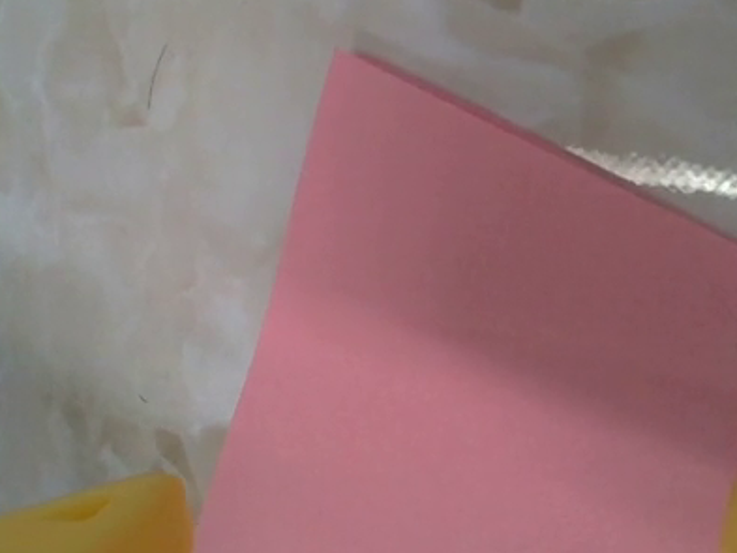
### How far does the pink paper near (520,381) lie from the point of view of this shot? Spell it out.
Four inches.

